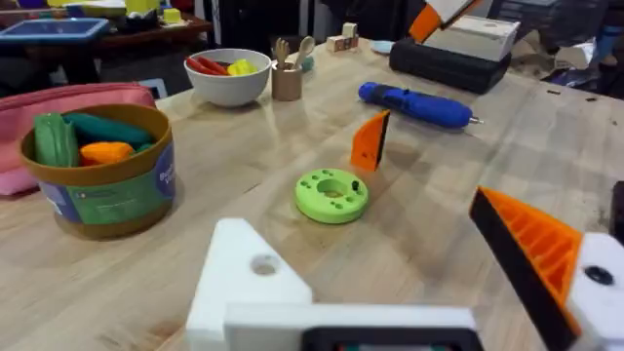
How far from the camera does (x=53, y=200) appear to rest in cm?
34.3

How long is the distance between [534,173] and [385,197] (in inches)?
9.55

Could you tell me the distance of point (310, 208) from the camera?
407 mm

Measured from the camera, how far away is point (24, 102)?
0.43m

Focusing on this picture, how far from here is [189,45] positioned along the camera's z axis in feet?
12.34

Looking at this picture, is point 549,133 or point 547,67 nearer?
point 549,133

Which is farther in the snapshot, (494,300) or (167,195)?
(167,195)

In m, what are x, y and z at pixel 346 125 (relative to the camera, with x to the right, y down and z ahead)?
(0.064, -0.093, 0.612)

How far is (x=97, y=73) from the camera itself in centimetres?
139.3

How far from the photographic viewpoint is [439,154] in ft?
1.80

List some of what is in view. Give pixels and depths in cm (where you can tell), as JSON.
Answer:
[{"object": "bucket", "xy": [101, 190], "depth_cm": 33.4}, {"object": "bare white holder", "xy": [249, 278]}]

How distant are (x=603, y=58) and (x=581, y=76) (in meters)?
0.09

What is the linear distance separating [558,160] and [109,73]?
351.4 cm

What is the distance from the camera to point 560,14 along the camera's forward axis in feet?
4.77

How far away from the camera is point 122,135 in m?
0.41

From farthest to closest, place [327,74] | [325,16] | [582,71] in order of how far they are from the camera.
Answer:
1. [325,16]
2. [582,71]
3. [327,74]

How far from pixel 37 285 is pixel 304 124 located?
41.8 cm

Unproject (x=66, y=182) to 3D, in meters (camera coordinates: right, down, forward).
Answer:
(-0.220, 0.003, 0.321)
